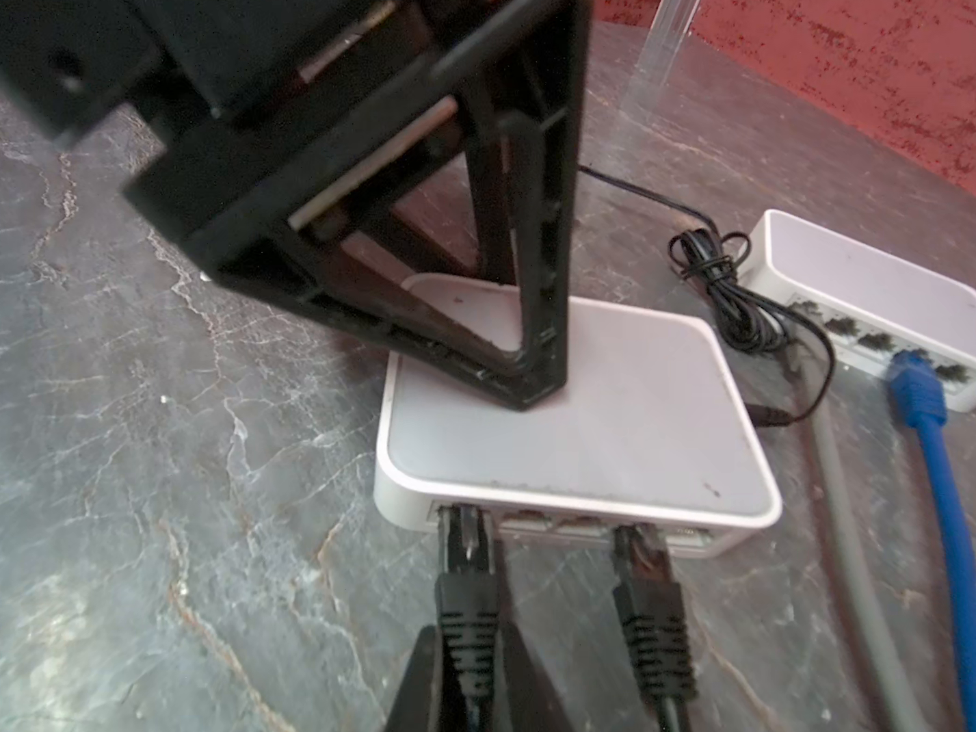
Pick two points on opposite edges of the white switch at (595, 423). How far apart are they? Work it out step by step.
Physical span ≈ 10.0 cm
Opposite edges: (383, 402), (756, 439)
Span in the image = √((756 − 383)² + (439 − 402)²) = 375 px
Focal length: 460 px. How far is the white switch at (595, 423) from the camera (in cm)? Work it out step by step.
Depth = focal length × physical span ÷ span in the image = 460 × 10.0 ÷ 375 = 12.3 cm
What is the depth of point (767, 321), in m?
0.197
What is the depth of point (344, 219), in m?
0.073
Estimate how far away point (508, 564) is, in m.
0.118
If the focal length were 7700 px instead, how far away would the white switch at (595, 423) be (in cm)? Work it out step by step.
Depth = focal length × physical span ÷ span in the image = 7700 × 10.0 ÷ 375 = 205.3 cm
